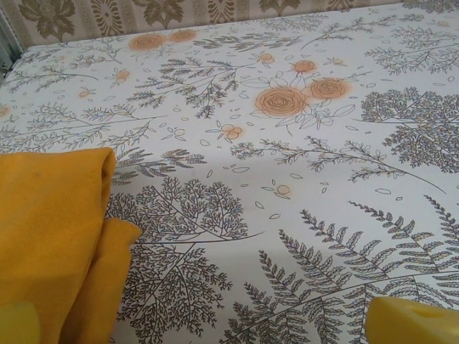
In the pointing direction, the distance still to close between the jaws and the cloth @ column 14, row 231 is 0.044 m.
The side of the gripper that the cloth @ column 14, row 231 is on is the left.
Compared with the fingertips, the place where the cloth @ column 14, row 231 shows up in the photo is higher.
